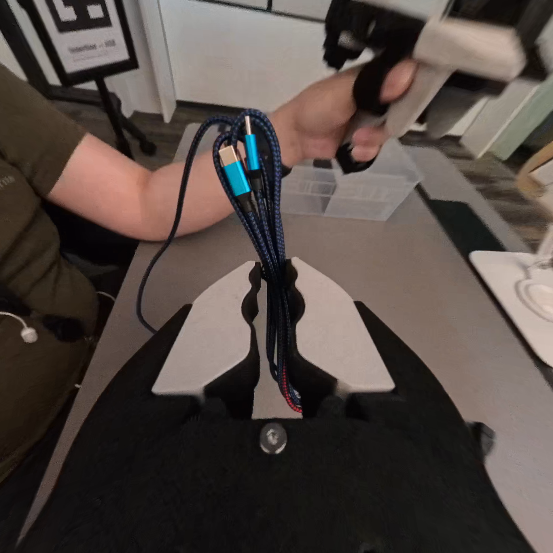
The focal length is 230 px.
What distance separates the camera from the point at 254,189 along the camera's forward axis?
0.383ft

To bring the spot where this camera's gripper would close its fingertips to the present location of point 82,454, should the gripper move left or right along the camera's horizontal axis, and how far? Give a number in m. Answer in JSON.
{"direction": "left", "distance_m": 0.042}

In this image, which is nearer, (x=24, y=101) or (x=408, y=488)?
(x=408, y=488)

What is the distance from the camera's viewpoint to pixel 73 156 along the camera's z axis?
283mm

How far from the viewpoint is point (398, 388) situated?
6.4 cm

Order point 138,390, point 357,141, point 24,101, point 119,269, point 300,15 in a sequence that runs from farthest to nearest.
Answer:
1. point 300,15
2. point 119,269
3. point 24,101
4. point 357,141
5. point 138,390

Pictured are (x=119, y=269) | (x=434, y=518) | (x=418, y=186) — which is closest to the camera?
(x=434, y=518)

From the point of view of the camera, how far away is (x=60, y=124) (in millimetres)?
276

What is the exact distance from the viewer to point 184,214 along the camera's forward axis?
323 millimetres

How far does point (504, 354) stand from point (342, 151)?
36.3 centimetres

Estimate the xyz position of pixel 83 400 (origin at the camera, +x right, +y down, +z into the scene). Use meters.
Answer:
(-0.196, 0.127, 0.236)

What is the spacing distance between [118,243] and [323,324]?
51.7 centimetres

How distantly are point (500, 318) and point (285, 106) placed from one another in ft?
1.445

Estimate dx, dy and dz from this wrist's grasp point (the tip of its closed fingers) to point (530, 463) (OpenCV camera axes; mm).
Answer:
(280, 213, 110)

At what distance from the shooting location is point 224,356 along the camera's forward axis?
0.072m

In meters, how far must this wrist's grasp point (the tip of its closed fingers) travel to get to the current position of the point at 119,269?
0.501

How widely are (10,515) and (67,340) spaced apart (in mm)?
203

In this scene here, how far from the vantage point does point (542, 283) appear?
417 mm

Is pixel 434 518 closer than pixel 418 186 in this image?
Yes

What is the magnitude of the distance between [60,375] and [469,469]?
1.392 feet

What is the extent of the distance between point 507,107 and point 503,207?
1218 mm

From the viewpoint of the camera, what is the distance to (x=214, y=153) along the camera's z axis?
0.371 feet

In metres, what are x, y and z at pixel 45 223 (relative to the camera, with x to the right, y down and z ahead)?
(-0.318, -0.073, 0.319)

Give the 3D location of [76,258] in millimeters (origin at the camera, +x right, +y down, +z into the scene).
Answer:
(-439, -40, 509)

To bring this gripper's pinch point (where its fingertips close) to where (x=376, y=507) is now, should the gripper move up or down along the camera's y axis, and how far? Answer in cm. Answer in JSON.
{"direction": "down", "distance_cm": 4.8}

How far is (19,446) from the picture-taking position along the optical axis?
0.282 meters

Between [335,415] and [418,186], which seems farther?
[418,186]
